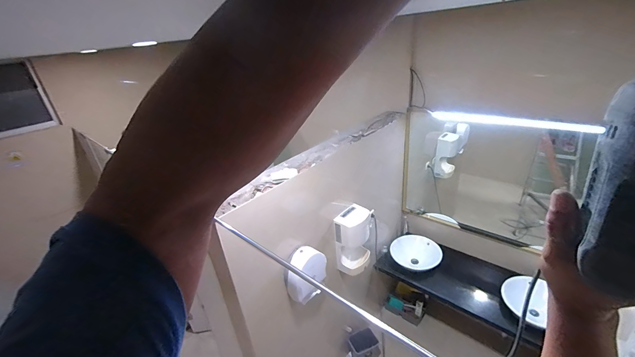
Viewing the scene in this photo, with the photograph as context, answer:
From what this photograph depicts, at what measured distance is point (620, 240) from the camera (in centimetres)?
20.1

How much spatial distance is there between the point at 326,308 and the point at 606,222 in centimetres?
235.0

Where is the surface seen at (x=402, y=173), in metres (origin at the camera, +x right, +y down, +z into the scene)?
(0.744, -0.044, 2.508)

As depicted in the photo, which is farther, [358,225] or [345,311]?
[345,311]

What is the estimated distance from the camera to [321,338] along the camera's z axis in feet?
7.617

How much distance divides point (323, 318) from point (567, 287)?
2313mm

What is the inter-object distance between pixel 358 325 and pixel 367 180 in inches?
48.11

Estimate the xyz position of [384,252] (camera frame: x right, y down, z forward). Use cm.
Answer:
(57.4, 64.1, 248.1)

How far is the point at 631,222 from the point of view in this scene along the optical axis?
0.195 metres

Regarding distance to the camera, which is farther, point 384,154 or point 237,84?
point 384,154

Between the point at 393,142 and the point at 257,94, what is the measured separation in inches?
85.67

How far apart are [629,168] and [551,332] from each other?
0.628 feet

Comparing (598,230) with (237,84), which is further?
(598,230)

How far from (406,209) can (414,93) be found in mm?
1072

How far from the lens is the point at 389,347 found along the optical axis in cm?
237.9

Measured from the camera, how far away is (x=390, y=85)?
8.757 feet

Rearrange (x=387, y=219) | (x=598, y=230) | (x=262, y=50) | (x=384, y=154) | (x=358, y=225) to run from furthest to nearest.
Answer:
(x=387, y=219)
(x=384, y=154)
(x=358, y=225)
(x=598, y=230)
(x=262, y=50)

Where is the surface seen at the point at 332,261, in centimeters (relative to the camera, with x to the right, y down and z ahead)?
(10.4, 56.5, 195.0)

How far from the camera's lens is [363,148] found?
196.4 centimetres

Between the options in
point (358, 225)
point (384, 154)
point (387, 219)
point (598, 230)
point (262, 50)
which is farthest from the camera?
point (387, 219)

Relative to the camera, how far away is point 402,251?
263.2cm

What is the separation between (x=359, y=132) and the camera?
6.497ft

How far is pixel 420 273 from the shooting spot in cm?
240.6
